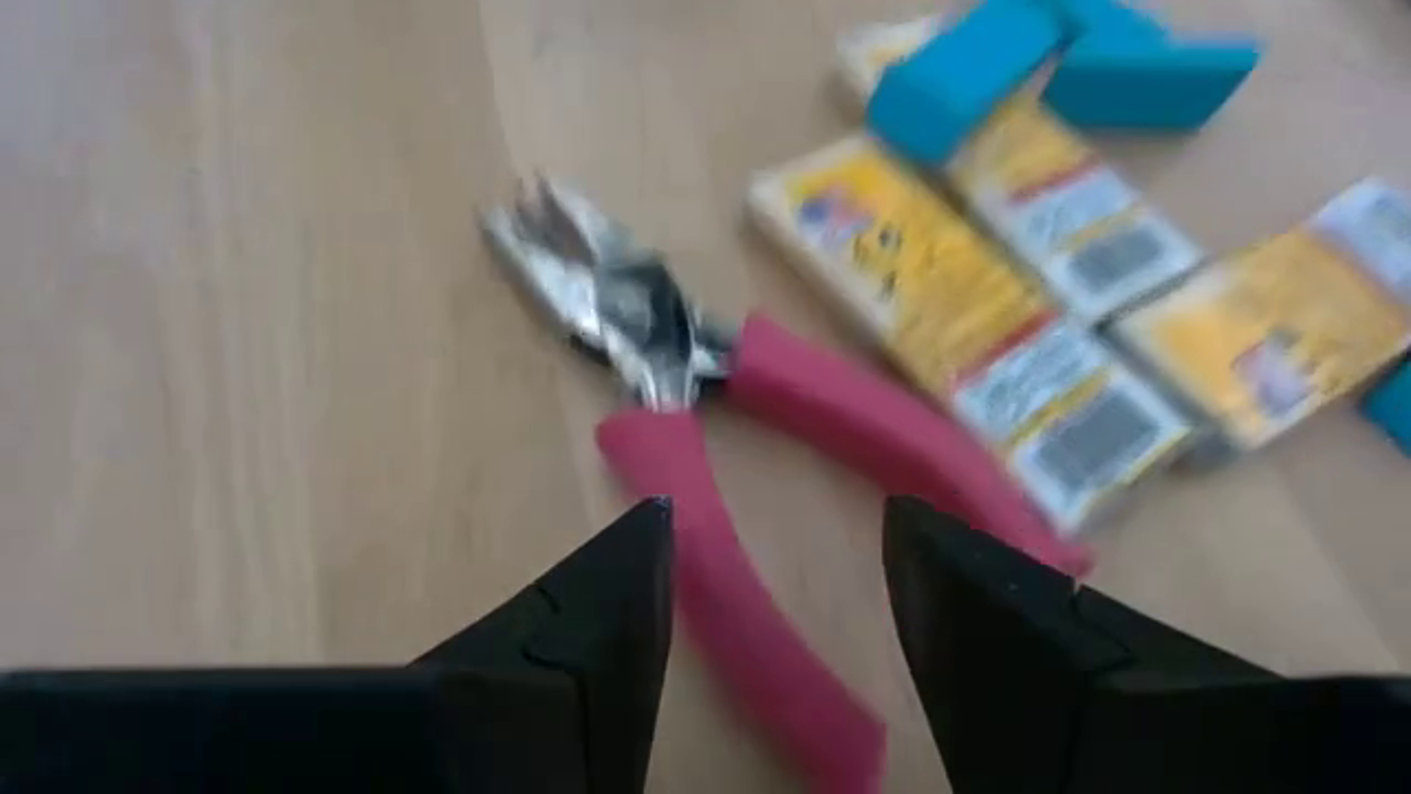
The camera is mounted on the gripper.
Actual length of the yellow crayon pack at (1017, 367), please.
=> 3.7 inches.
